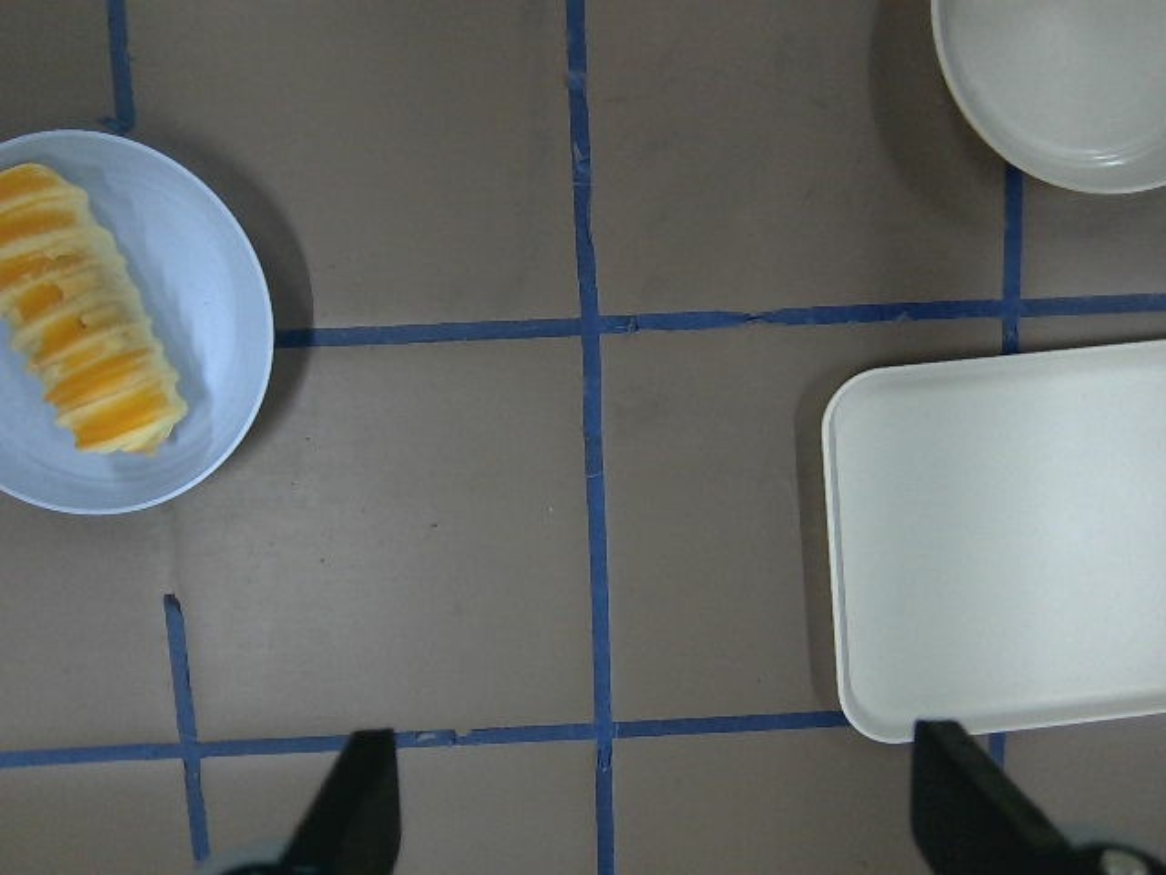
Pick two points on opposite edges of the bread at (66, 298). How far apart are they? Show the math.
Actual size ≈ 15.5 cm
Opposite edges: (8, 170), (136, 452)
Apparent size = √((136 - 8)² + (452 - 170)²) = 310 px
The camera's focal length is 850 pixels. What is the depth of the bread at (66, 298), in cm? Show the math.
Distance from the camera = focal length × actual size / apparent size = 850 × 15.5 / 310 = 42.5 cm
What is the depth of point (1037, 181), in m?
0.468
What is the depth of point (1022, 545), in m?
0.494
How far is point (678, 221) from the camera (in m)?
0.468
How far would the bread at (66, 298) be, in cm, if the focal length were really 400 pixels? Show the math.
Distance from the camera = focal length × actual size / apparent size = 400 × 15.5 / 310 = 20.0 cm
